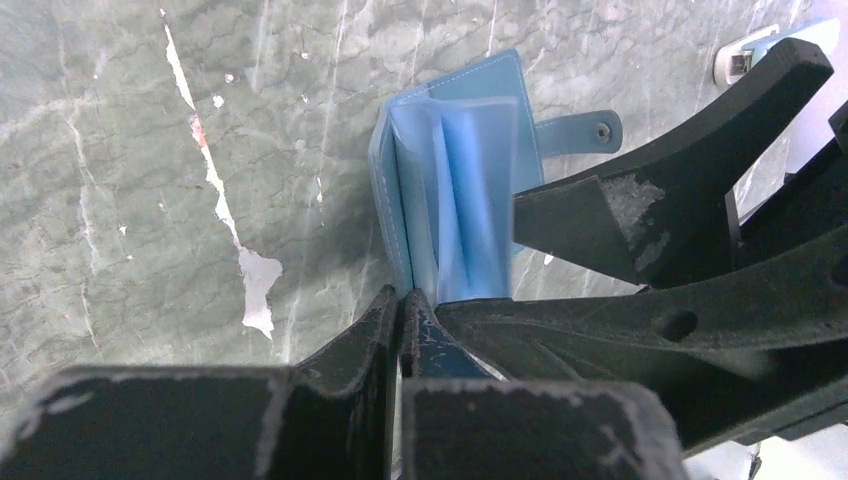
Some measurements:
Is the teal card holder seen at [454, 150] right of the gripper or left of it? For the teal card holder seen at [454, 150], it's right.
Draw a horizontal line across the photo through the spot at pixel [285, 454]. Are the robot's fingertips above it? Yes.
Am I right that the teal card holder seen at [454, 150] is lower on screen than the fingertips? No.
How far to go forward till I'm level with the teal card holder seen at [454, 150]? 0.037 meters along the approach axis.
